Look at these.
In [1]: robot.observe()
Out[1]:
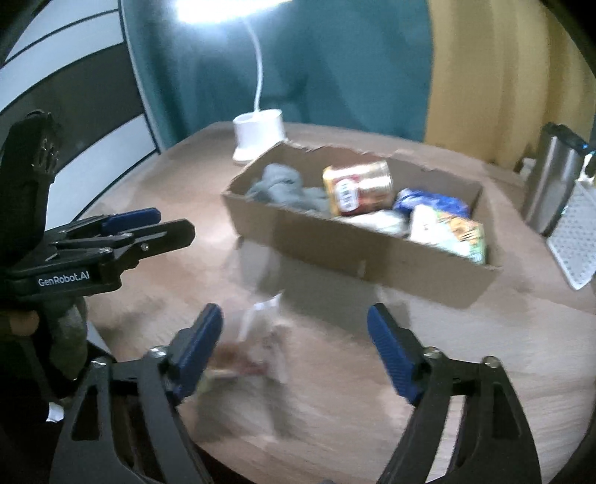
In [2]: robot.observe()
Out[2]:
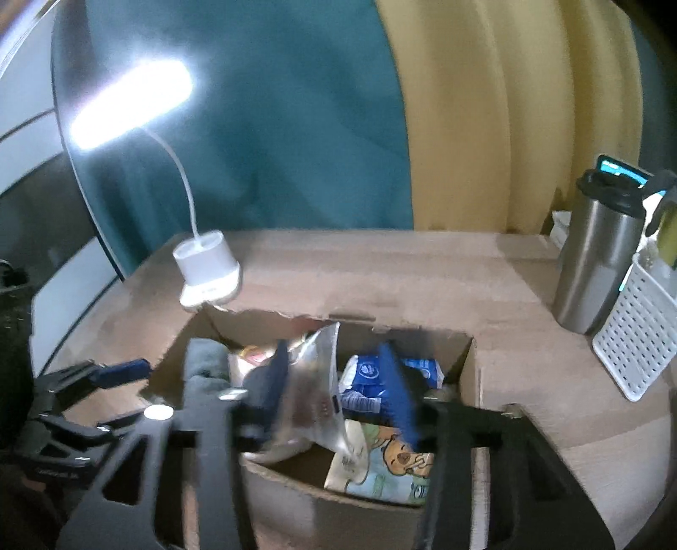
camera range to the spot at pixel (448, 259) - 344 millimetres
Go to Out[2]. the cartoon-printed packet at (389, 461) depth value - 111 millimetres
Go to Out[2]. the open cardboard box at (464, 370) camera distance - 173 millimetres
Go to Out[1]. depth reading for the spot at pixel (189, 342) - 75 millimetres
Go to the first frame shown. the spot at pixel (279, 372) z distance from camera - 153 millimetres
